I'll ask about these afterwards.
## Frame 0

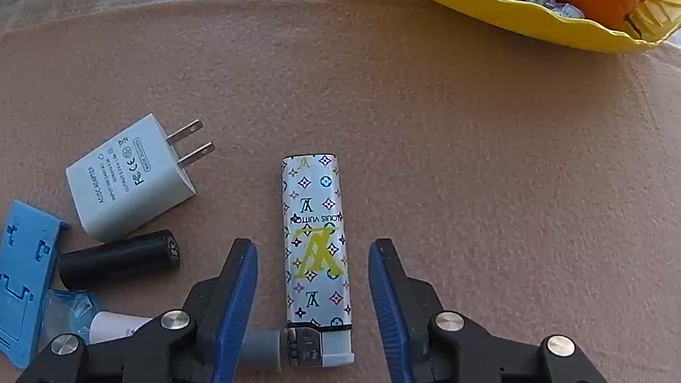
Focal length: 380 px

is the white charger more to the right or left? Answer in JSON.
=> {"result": "left"}
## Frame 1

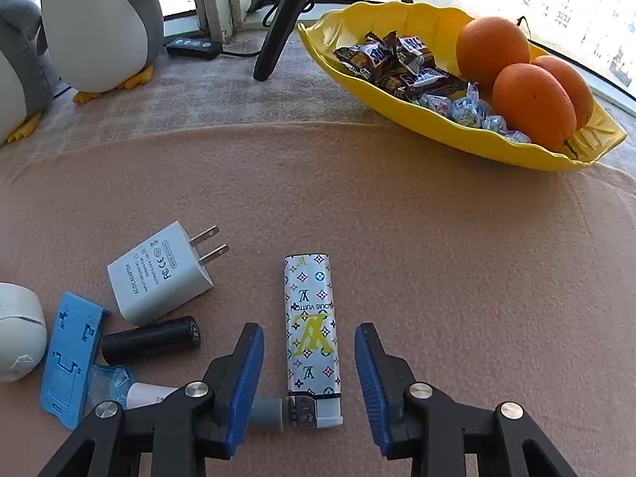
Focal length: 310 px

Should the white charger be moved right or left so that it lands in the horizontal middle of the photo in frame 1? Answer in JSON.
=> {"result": "right"}
